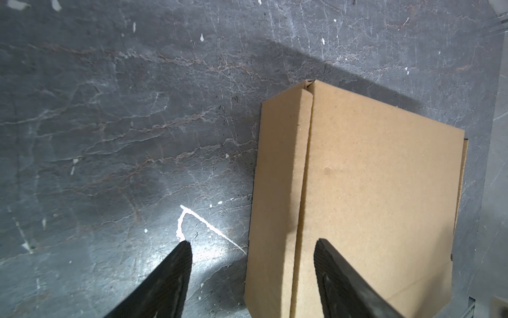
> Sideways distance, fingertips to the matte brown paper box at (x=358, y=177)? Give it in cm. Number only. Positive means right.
+7.8
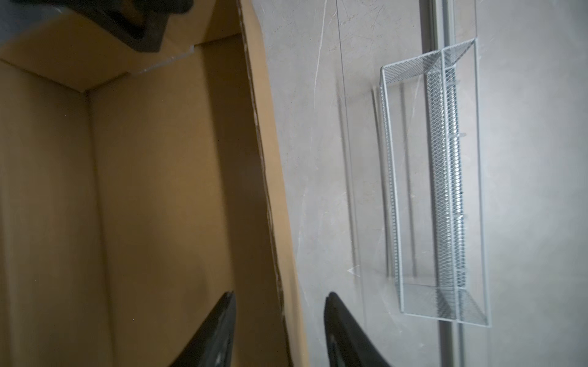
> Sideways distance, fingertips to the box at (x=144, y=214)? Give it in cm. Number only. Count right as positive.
-10.6
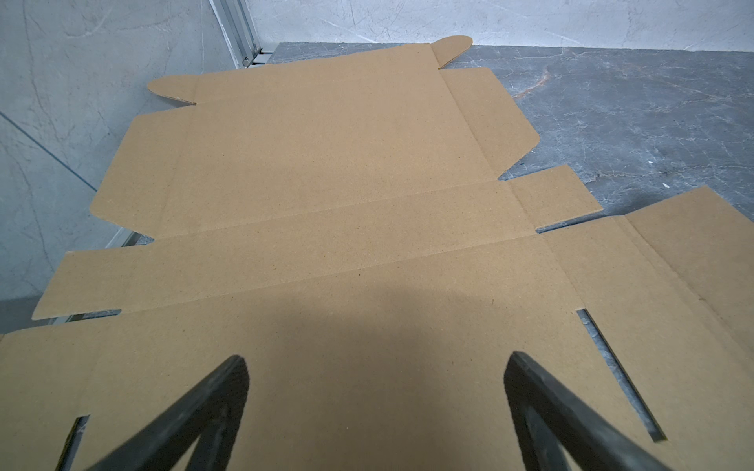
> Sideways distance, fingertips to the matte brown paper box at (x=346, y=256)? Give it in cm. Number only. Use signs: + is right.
-1.8
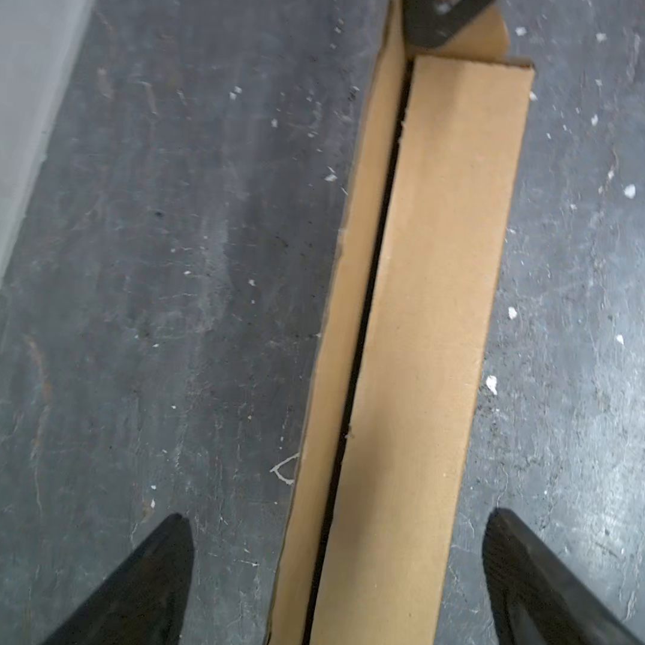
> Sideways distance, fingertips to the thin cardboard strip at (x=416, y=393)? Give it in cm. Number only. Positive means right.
+3.1
